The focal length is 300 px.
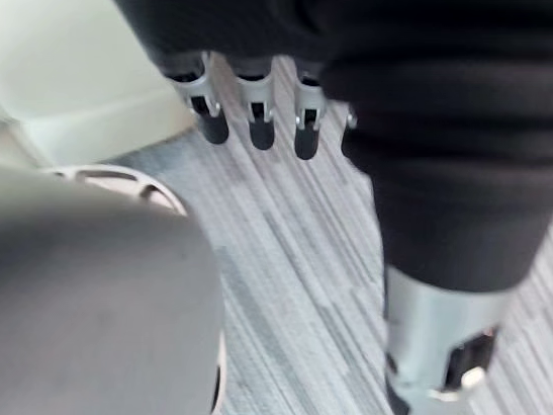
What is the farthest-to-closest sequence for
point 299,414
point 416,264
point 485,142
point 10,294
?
point 299,414, point 10,294, point 416,264, point 485,142

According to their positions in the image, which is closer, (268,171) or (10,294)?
(10,294)

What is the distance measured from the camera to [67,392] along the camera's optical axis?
0.416 feet

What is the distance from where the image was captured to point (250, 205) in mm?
607

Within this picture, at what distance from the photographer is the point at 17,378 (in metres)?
0.115

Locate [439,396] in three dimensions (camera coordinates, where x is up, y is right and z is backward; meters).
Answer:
(-0.055, 0.047, -0.084)

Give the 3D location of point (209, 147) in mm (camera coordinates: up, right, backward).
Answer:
(117, -130, -616)

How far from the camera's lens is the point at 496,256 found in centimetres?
6.1

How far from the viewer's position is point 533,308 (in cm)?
74.6

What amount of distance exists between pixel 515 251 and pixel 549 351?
1010 mm

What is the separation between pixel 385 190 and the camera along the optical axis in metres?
0.050

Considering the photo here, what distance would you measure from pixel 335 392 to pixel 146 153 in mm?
563

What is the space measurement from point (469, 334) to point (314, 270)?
0.547 meters

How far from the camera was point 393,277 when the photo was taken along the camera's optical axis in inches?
3.07

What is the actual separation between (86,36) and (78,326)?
0.783ft

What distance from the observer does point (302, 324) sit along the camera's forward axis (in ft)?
1.892

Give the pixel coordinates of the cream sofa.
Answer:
[62,53]

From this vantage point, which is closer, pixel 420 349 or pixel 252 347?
pixel 420 349
